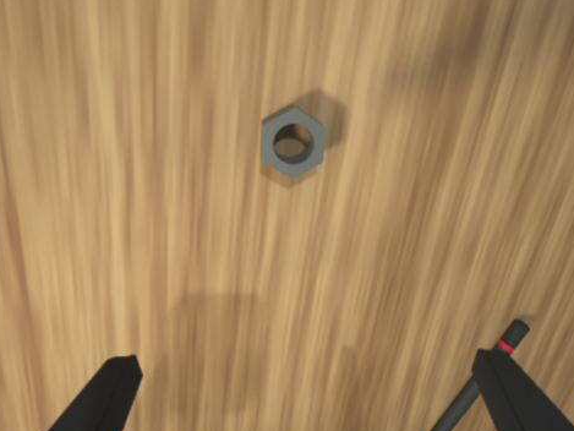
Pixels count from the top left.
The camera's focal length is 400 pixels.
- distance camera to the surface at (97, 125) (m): 0.167
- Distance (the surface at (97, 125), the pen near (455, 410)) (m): 0.251
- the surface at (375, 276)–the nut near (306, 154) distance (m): 0.078
